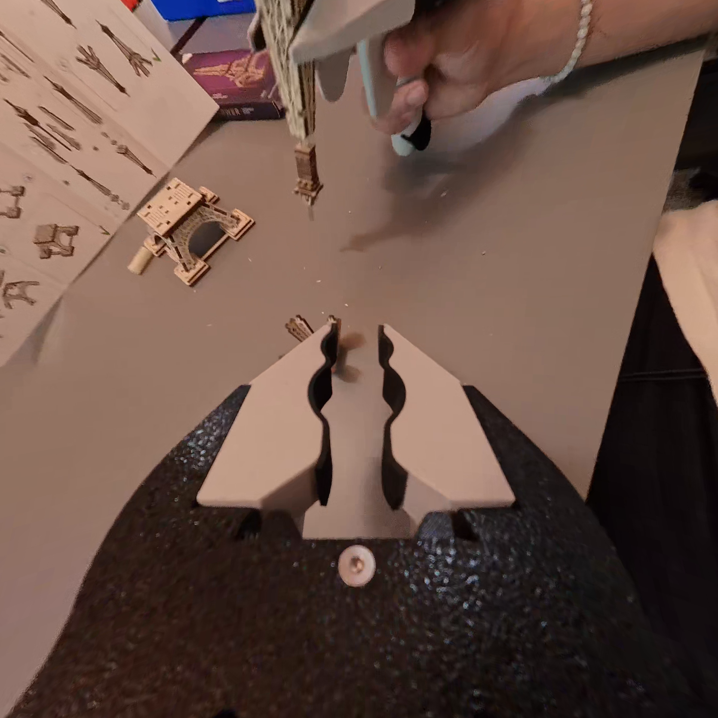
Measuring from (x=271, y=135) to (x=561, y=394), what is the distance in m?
0.360

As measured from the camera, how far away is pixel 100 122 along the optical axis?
0.961 feet

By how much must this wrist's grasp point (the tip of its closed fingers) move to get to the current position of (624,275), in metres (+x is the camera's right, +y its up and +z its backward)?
(0.172, 0.040, -0.042)

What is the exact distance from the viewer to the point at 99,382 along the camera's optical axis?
256mm

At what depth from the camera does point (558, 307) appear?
197 millimetres

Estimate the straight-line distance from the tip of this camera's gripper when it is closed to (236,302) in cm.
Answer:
14.9

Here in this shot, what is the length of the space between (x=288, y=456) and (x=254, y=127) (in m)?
0.387

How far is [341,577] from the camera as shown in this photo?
0.049m

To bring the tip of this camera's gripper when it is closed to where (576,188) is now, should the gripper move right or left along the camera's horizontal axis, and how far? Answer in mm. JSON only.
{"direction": "right", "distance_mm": 161}

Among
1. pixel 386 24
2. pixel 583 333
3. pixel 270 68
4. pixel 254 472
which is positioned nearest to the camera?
pixel 254 472

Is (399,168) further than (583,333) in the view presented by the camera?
Yes

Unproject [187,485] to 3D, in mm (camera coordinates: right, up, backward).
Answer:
(-38, -28, -66)

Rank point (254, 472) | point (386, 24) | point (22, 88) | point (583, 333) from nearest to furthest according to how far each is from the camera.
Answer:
point (254, 472) < point (386, 24) < point (583, 333) < point (22, 88)

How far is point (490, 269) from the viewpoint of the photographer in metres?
0.216

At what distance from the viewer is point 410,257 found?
0.766ft

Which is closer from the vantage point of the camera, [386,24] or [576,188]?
[386,24]

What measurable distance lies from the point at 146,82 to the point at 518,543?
1.522ft

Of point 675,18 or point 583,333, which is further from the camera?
point 675,18

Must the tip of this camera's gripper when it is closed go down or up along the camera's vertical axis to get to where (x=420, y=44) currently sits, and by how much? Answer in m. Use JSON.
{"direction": "up", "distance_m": 0.149}

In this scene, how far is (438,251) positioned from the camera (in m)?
0.230

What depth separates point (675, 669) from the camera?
157 millimetres

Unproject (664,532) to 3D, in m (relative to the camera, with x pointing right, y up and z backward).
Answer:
(0.188, -0.107, -0.185)

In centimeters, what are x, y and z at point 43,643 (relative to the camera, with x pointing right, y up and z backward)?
(-20.4, -18.4, -19.5)

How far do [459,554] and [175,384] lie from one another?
0.249 metres

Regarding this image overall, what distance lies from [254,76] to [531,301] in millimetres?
374

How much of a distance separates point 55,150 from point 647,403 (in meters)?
0.534

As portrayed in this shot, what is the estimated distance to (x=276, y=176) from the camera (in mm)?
295
